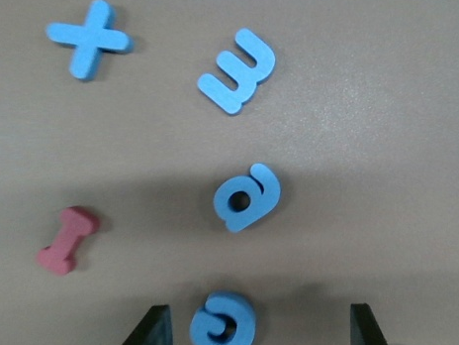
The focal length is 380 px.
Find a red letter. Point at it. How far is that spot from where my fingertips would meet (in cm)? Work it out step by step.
Where the fingertips would meet: pixel (260, 316), depth ≈ 16.4 cm
Red letter: pixel (66, 240), depth ≈ 18.4 cm
Ahead = object depth − fingertip depth = 18.4 − 16.4 = 2.0 cm
Right of the fingertips ≈ -9.6 cm
Down from the fingertips ≈ -2.9 cm
Total distance = √(ahead² + right² + down²) = √(2.0² + (-9.6)² + (-2.9)²) = 10.2 cm
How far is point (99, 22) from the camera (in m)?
0.178
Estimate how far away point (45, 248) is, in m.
0.187
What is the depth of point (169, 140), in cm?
18.9
